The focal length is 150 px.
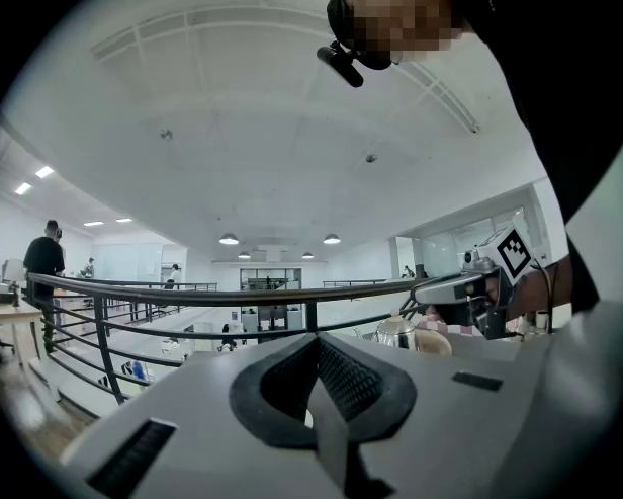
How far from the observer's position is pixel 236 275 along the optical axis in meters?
6.245

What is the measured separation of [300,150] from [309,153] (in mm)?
202

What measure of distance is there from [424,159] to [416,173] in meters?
0.397

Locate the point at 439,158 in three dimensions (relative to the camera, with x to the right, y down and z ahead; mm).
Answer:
(2656, -1935, 2369)

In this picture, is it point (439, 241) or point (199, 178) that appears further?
point (439, 241)

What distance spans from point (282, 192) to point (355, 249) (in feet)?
10.409

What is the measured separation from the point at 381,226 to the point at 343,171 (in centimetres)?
187.6

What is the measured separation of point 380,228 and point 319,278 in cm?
359.4

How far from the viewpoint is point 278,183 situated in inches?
144.26

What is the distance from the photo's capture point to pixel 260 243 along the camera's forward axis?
656.3 centimetres

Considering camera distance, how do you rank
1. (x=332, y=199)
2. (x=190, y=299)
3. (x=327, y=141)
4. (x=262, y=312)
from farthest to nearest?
(x=262, y=312) → (x=332, y=199) → (x=327, y=141) → (x=190, y=299)

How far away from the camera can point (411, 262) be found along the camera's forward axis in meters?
4.189

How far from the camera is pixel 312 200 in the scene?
442.0 cm

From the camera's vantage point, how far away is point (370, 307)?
102.66 inches

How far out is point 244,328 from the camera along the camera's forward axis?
22.289 ft

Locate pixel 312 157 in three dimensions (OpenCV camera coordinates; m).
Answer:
(0.007, -1.958, 2.982)

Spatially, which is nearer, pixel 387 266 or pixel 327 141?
pixel 327 141

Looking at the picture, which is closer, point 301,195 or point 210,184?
point 210,184

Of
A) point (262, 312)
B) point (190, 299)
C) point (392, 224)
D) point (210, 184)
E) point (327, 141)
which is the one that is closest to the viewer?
point (190, 299)

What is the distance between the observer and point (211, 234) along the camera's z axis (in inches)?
199.60

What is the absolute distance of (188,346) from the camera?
3.785m

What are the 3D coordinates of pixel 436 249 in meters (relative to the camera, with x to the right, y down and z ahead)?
(3.894, -0.029, 3.989)

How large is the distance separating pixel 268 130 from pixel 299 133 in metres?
0.560
